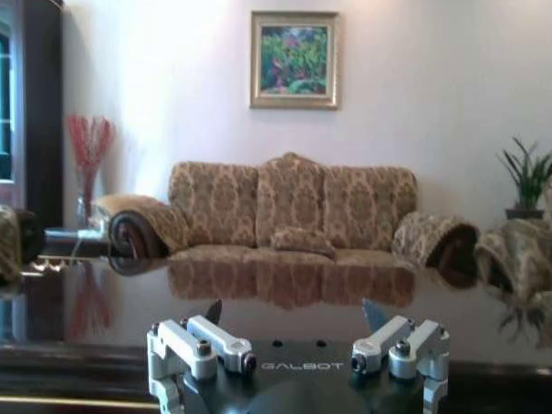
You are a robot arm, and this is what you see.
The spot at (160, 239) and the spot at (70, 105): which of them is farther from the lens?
spot at (70, 105)

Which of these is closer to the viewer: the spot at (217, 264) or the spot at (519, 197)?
spot at (217, 264)

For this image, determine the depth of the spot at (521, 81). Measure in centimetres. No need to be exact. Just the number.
265

